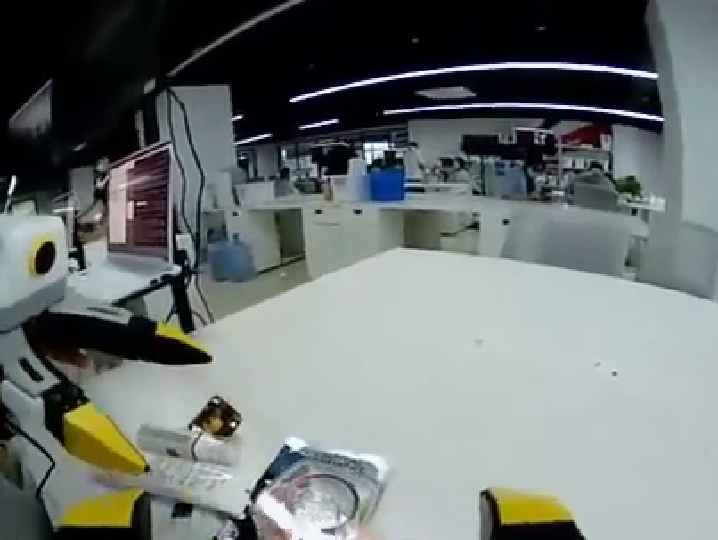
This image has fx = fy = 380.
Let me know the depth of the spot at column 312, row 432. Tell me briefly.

About 37.5 cm.

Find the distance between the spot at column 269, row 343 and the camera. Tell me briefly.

About 60.5 cm from the camera.

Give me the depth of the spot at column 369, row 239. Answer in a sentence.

I'd say 284.7 cm.

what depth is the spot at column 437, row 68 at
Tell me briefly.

Around 439.6 cm.

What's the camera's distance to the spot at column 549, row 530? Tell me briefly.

6.7 cm from the camera.

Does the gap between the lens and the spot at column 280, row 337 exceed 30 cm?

yes

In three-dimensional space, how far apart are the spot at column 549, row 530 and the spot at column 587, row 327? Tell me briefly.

Around 63.8 cm, point to point.

